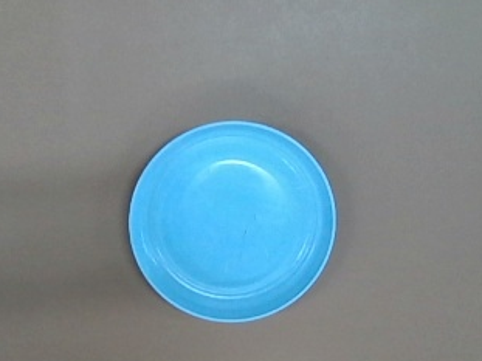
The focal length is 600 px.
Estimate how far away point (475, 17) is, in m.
0.549
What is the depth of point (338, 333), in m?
0.627
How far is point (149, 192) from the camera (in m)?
0.575
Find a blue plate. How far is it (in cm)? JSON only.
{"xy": [231, 205], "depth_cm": 58.9}
